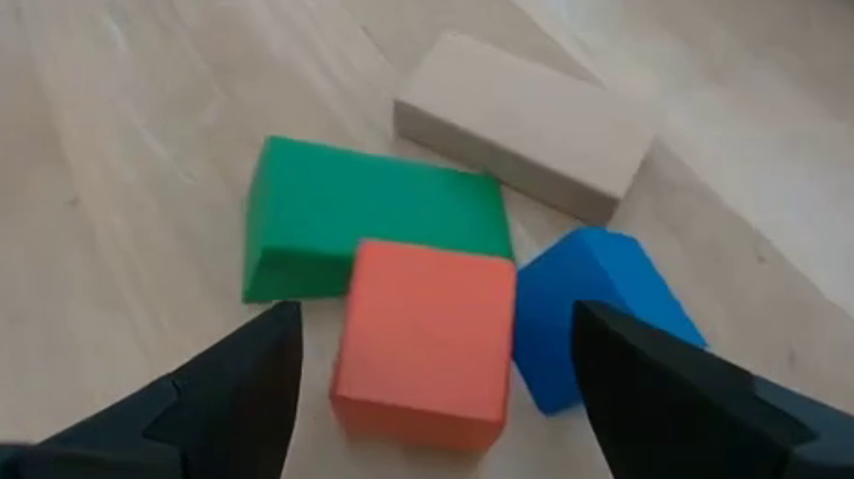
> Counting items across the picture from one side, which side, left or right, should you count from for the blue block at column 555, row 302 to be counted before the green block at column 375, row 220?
right
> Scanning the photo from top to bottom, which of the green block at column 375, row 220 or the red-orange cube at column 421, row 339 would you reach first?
the green block
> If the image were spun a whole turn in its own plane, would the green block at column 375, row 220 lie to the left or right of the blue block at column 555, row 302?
left
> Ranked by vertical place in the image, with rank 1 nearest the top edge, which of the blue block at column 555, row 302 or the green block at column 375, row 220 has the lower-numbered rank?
the green block
